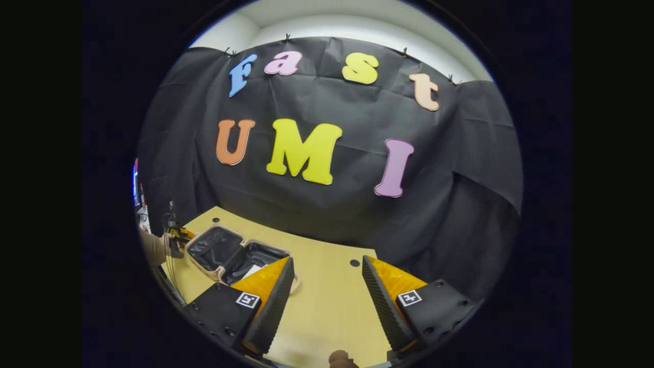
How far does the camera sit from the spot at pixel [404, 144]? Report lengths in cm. 70.3 centimetres
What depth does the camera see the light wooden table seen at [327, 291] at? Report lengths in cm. 57.4 centimetres
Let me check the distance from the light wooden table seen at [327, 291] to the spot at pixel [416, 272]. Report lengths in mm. 799 millimetres
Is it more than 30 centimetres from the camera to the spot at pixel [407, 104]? Yes
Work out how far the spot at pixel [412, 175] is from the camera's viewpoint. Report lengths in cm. 76.1 centimetres
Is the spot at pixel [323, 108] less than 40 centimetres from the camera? No
